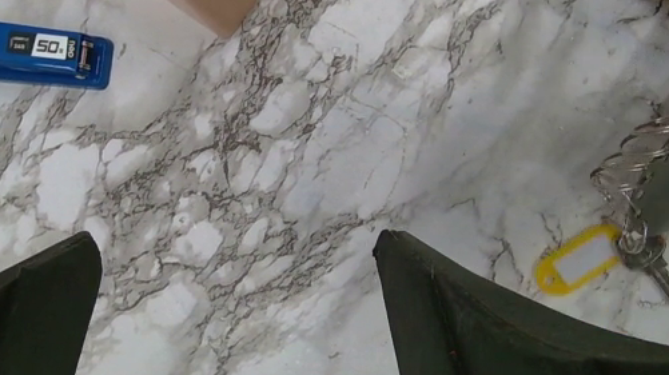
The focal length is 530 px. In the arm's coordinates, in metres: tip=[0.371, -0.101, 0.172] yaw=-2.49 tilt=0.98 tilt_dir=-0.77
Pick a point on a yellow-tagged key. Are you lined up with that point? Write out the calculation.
Yellow-tagged key: at (586, 256)
Where the gripper would land if lowered straight down: (308, 232)
Error right in the image ≈ 0.144 m
Error up in the image ≈ -0.013 m
Image right, in the arm's axes = (cos(yaw), sin(yaw)) = (cos(-2.49), sin(-2.49)) = (-0.795, -0.606)
Image up, in the arm's axes = (-sin(yaw), cos(yaw)) = (0.606, -0.795)
Move = error right × image right + error up × image up = 0.144 × (-0.795, -0.606) + (-0.013) × (0.606, -0.795) = (-0.122, -0.077) m
Goal = tip + move = (0.371, -0.101) + (-0.122, -0.077) = (0.249, -0.178) m
Distance to move = √((-0.122)² + (-0.077)²) = 0.144 m
Lined up (within 0.02 m)? 0.144 ≥ 0.02, so no
